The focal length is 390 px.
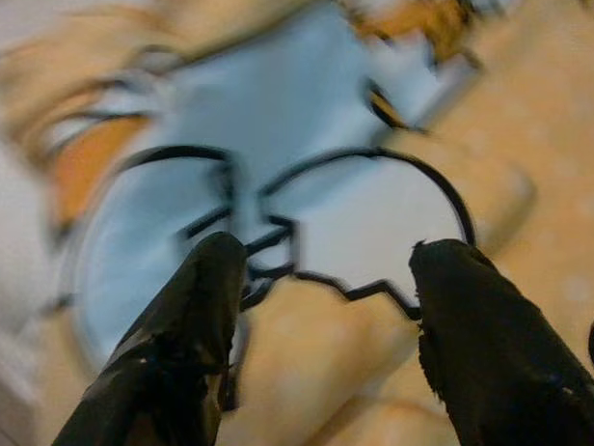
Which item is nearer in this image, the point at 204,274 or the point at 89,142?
the point at 204,274

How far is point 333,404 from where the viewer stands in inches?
7.02

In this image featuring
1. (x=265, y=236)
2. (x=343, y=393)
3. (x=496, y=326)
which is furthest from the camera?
(x=265, y=236)

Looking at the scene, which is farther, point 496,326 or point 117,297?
point 117,297

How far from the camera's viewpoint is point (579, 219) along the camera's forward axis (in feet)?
0.611

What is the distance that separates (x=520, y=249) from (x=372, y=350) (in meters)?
0.086

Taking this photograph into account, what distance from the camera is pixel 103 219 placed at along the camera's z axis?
199mm

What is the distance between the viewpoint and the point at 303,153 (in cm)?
23.0

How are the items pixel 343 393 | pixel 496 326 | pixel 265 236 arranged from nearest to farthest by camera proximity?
pixel 496 326 < pixel 343 393 < pixel 265 236

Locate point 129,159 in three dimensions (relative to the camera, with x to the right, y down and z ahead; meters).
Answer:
(-0.084, -0.031, 0.195)

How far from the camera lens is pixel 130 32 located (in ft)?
0.969

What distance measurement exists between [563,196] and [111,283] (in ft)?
0.753

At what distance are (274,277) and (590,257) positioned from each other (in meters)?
0.150

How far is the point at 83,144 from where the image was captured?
0.867 feet

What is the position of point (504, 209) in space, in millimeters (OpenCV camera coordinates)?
(106, -7, 199)

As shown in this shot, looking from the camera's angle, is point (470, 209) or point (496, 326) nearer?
point (496, 326)

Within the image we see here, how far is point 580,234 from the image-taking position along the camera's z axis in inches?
7.18

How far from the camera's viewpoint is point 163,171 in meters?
0.196

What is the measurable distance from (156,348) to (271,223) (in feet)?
0.532

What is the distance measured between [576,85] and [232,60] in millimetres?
202

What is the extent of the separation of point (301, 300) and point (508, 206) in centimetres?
11.7

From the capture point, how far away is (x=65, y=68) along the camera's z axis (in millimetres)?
299

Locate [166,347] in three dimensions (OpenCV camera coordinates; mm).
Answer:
(-21, 20, 64)
